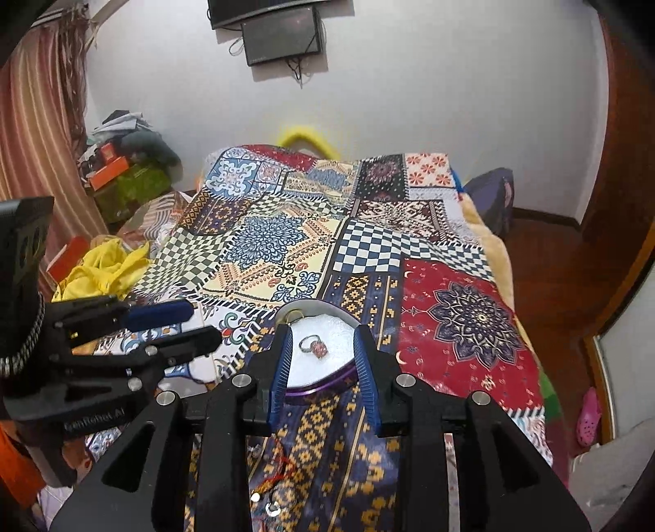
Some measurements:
The camera sees the pink stone at (313, 346) at a depth of 21.5 centimeters.
In this photo, of pixel (460, 113) and the purple heart-shaped tin at (324, 383), the more distant one is pixel (460, 113).
The distance from the camera to pixel (297, 104) is 114.4 centimeters.
